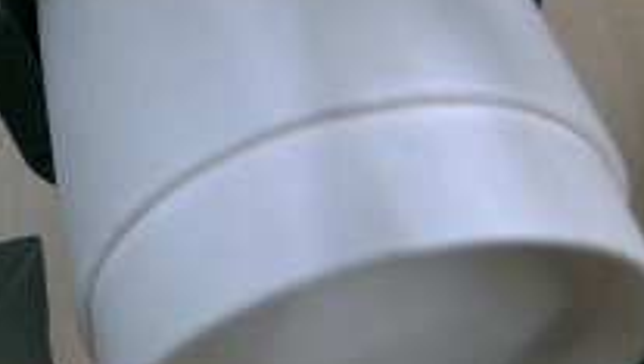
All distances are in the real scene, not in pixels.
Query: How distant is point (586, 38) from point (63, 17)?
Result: 153 mm
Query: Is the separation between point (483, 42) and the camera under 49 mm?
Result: no
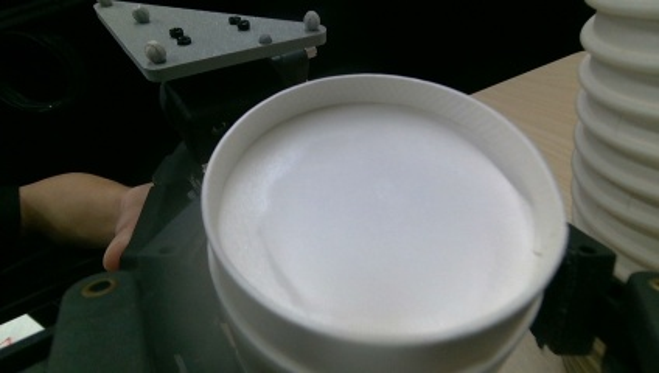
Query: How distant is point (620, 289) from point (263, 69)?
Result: 126 mm
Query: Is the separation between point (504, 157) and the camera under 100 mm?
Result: yes
